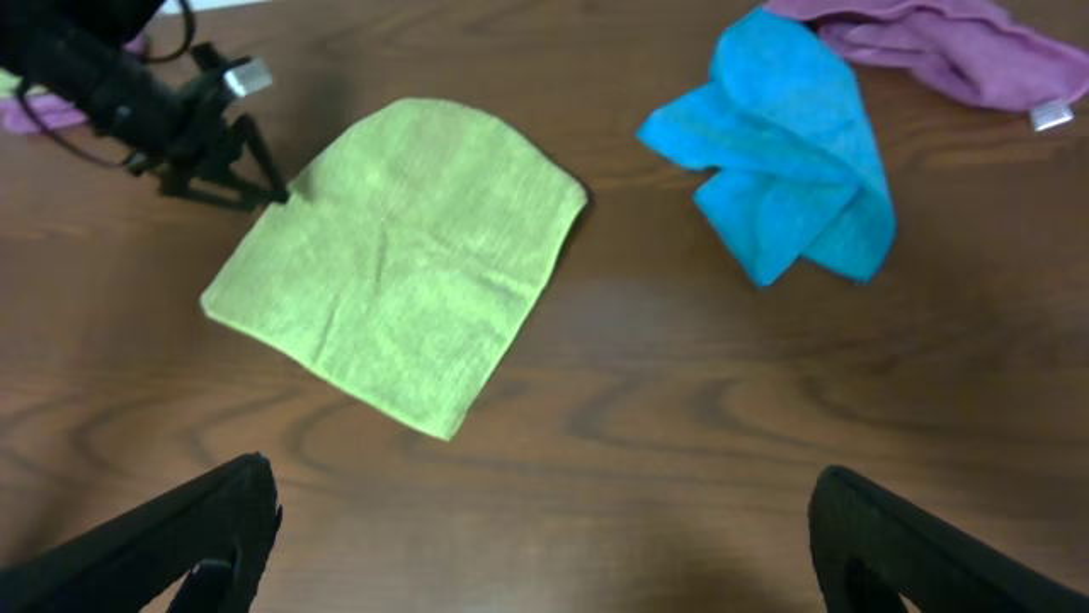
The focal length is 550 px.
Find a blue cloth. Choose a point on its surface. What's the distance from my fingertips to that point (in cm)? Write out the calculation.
Where the fingertips would meet: at (538, 506), depth: about 9.5 cm
Blue cloth: at (773, 125), depth: about 47.5 cm
Ahead = object depth - fingertip depth = 47.5 - 9.5 = 38.0 cm
Right of the fingertips: about 20.2 cm
Down from the fingertips: about -18.9 cm
Straight-line distance = sqrt(ahead^2 + right^2 + down^2) = sqrt(38.0^2 + 20.2^2 + (-18.9)^2) = 47.0 cm
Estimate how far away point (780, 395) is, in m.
0.402
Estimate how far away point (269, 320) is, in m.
0.495
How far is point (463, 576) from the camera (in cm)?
38.5
